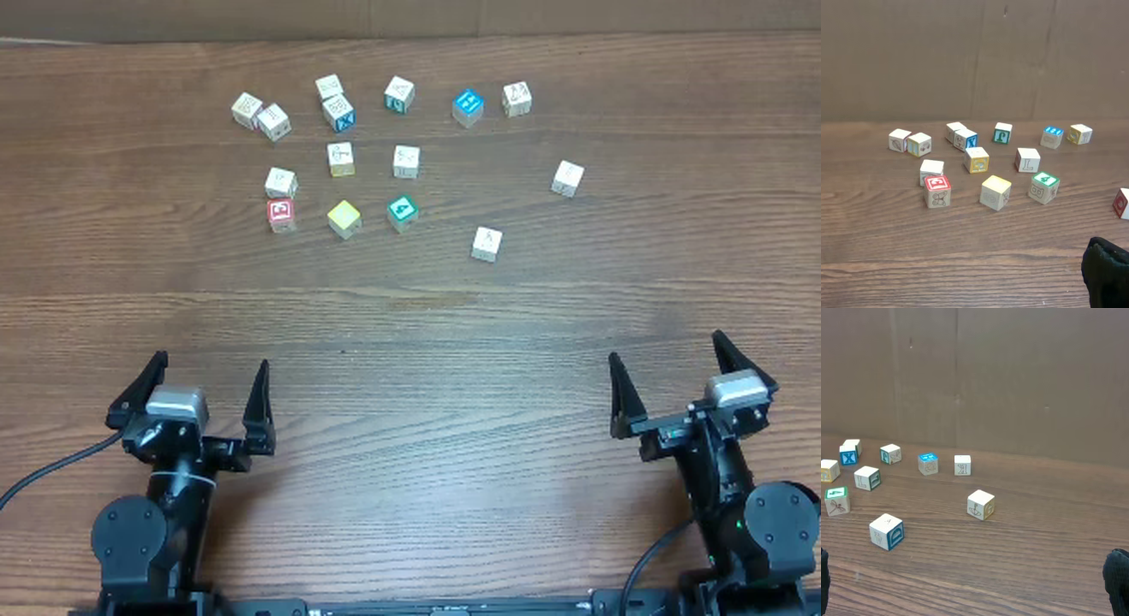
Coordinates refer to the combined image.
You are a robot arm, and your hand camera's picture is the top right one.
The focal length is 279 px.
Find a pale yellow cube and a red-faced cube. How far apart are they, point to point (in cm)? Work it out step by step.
Pale yellow cube: pixel (995, 192), depth: about 35.9 cm
Red-faced cube: pixel (937, 192), depth: about 35.8 cm
Gap across the image: about 7.5 cm
Depth gap = 35.9 - 35.8 = 0.1 cm
Distance = sqrt(gap across the image^2 + depth gap^2) = sqrt(7.5^2 + 0.1^2) = 7.5 cm
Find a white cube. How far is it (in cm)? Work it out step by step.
Pixel: (931, 171)
Edge pixels: (919, 172), (943, 172)
Size in pixels = 943 - 919 = 24 px
Physical size: about 3.3 cm
Depth = focal length * physical size / size in pixels = 279 * 3.3 / 24 = 38.4 cm
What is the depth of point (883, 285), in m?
0.270
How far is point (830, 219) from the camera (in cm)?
34.6
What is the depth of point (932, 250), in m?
0.310
